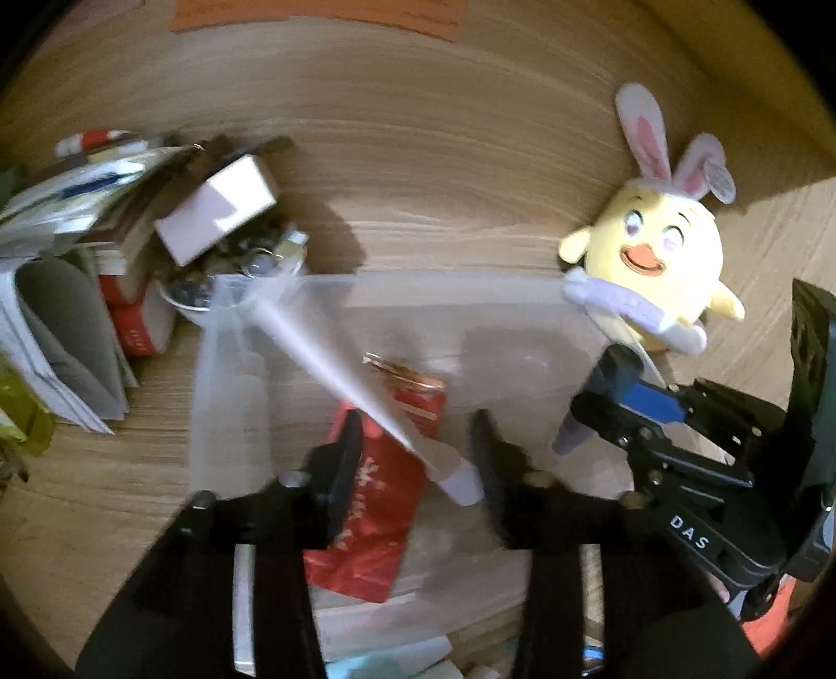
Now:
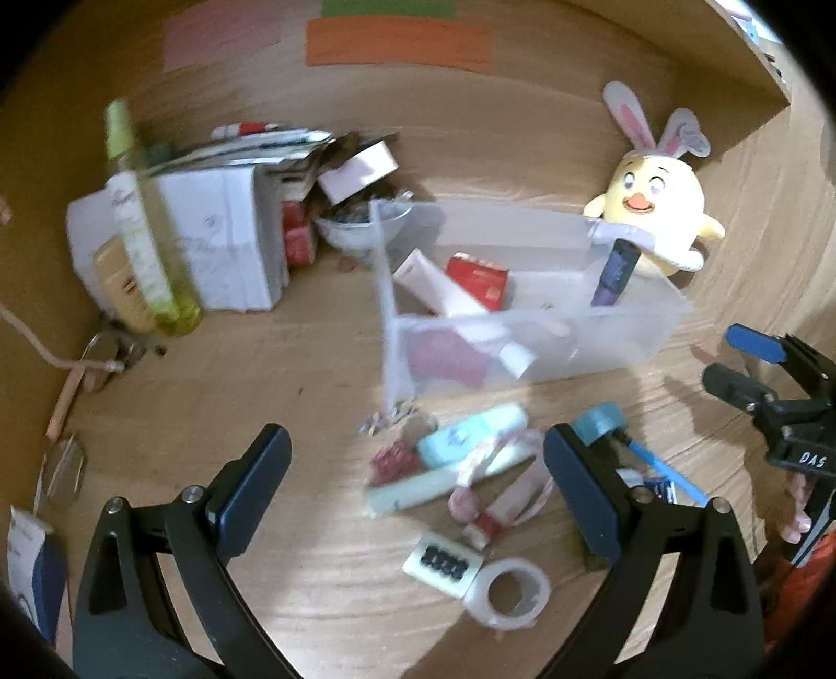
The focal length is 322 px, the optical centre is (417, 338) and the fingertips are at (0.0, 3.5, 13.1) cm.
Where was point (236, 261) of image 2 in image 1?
[32, 387]
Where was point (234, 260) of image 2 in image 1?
[31, 386]
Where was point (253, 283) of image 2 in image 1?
[65, 409]
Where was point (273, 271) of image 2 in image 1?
[105, 377]
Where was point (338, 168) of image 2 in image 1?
[183, 208]
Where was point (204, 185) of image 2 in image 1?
out of view
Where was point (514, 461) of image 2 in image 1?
out of view
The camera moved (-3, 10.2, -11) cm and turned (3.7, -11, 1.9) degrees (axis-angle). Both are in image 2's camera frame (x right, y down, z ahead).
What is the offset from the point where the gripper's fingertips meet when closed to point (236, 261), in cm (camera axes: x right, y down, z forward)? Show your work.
Same point in image 1: (32, 387)
Lens distortion: too large to triangulate
Depth: about 22.7 cm
Right of the camera: about -14.8 cm
Down from the camera: about -6.3 cm
From the fingertips = (right, down, depth) - fingertips = (-14.8, -6.3, 22.7) - (0.0, 3.5, 13.1) = (-14.8, -9.8, 9.6) cm
Between the fingers? no
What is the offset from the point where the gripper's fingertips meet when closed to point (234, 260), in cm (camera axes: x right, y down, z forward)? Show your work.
Same point in image 1: (31, 386)
Lens distortion: too large to triangulate
Depth: about 22.6 cm
Right of the camera: about -14.9 cm
Down from the camera: about -6.3 cm
From the fingertips = (right, down, depth) - fingertips = (-14.9, -6.3, 22.6) - (0.0, 3.5, 13.1) = (-14.9, -9.8, 9.5) cm
Between the fingers? no
